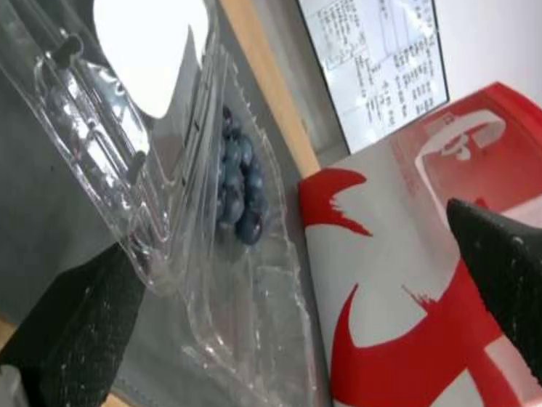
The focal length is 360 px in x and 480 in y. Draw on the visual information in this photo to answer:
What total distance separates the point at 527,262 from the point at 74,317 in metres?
0.104

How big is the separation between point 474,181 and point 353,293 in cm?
15.6

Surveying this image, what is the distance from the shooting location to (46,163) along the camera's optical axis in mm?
123

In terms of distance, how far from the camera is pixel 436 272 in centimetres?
35.8

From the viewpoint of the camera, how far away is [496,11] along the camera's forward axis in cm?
263.3

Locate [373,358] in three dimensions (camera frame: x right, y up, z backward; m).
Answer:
(0.103, -0.117, -0.360)

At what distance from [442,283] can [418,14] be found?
105.18 inches

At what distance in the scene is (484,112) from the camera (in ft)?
1.320

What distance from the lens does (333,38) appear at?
8.657ft

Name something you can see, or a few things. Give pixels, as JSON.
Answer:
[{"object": "white sticker", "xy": [142, 44]}]

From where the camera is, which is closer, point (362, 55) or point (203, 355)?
point (203, 355)

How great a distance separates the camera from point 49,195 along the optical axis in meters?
0.121

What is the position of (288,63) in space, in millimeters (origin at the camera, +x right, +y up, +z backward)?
(157, 927, -3100)

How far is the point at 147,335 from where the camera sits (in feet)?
0.473

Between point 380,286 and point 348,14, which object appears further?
point 348,14

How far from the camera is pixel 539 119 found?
363 millimetres

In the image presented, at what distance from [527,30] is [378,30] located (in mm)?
1179

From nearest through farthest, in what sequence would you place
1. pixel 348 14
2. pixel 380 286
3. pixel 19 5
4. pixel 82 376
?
pixel 82 376 < pixel 19 5 < pixel 380 286 < pixel 348 14
